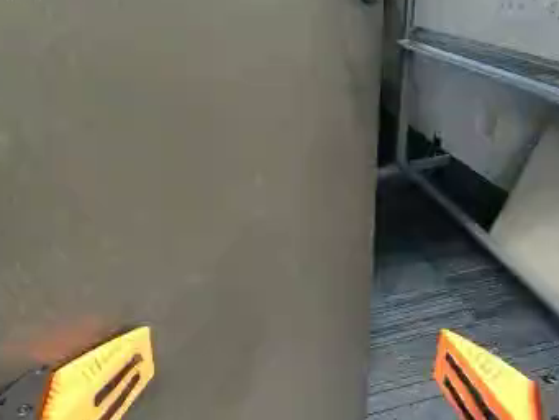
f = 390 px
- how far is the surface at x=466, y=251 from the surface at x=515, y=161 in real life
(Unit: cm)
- Roughly 41.7 cm in a straight line.
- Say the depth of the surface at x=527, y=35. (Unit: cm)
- 109.2 cm or so.
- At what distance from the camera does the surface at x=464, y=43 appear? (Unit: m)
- Depth: 1.360 m.
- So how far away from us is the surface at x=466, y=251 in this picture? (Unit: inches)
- Maybe 60.2 in.
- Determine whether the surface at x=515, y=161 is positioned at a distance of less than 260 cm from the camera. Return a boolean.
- True
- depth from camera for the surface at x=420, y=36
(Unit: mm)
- About 1617 mm from the camera.
